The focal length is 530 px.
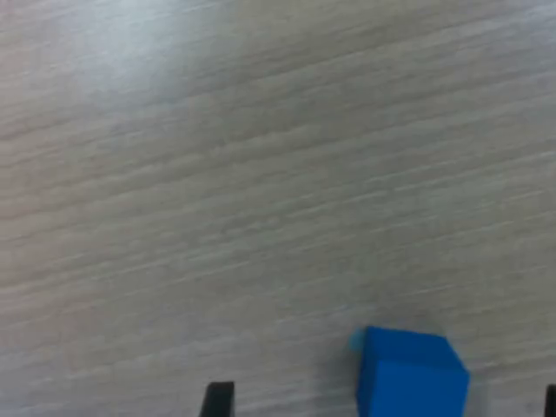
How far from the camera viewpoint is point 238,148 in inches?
6.48

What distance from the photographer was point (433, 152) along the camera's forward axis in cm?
16.2

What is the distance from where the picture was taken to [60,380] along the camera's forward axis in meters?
0.18

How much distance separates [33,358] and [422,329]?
0.422 feet

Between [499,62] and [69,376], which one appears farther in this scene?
[69,376]

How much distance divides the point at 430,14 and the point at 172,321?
0.12 m

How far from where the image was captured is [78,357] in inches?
7.02

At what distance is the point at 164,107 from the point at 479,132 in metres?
0.10

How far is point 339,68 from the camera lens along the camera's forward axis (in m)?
0.16

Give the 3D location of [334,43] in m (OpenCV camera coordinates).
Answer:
(0.017, -0.050, 0.158)

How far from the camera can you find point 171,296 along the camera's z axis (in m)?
0.17

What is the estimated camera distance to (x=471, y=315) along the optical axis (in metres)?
0.17

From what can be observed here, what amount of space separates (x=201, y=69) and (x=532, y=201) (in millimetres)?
108

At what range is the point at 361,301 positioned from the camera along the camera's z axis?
0.17 m

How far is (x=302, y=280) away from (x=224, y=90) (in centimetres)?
6.4

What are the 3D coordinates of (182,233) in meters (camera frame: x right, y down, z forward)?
(-0.030, 0.007, 0.170)

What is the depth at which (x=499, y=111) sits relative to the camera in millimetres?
159

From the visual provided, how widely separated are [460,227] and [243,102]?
77 millimetres

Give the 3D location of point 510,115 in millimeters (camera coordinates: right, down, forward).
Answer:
(69, -28, 159)
